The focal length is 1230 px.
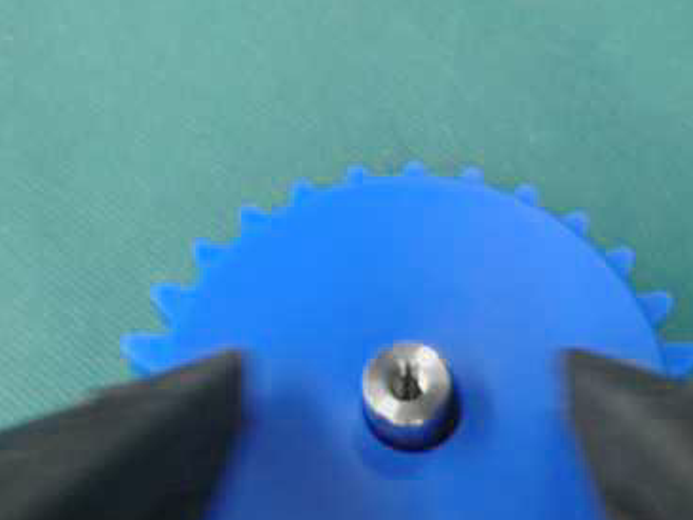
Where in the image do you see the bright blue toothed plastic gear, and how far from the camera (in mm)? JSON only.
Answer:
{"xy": [414, 471], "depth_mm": 156}

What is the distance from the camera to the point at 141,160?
0.214m

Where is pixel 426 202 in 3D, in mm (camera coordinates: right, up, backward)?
(11, 8, -173)

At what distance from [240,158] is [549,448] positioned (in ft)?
0.273

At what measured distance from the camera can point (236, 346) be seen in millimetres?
174

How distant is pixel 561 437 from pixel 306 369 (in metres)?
0.034

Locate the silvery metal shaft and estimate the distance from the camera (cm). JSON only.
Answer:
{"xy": [407, 386], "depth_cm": 15.5}

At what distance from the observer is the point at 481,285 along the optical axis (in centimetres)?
16.7

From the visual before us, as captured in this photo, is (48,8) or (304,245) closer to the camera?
(304,245)

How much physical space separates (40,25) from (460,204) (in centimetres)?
9.3

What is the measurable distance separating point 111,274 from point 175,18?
0.050 metres

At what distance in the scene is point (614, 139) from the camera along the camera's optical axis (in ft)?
0.699

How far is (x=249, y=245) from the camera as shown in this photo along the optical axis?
0.171 m

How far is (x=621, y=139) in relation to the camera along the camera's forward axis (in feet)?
0.699

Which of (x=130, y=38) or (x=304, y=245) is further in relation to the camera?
(x=130, y=38)

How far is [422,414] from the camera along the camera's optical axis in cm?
15.2

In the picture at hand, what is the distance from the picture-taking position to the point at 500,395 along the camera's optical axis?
0.525 feet

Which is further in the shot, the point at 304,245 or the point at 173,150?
the point at 173,150

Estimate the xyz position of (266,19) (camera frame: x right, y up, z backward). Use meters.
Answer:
(-0.014, 0.043, -0.224)
